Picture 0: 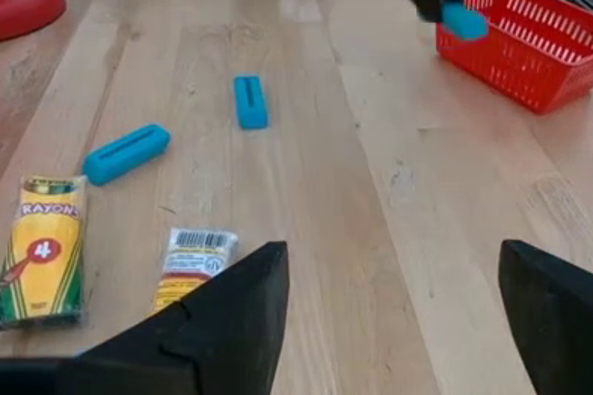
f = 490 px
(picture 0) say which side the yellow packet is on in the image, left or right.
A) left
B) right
A

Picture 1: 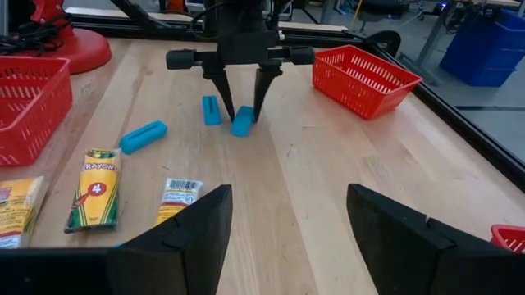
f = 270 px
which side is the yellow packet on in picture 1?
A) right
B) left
B

